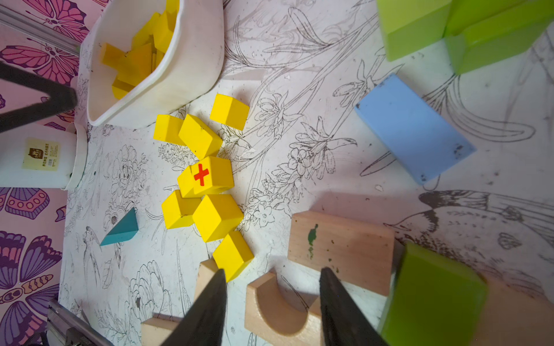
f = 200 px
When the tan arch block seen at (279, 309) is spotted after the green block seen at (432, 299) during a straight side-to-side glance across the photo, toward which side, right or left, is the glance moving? left
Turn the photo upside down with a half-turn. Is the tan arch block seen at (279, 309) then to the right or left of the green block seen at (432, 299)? right
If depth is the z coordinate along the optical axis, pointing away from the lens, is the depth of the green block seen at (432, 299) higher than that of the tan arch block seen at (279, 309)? no
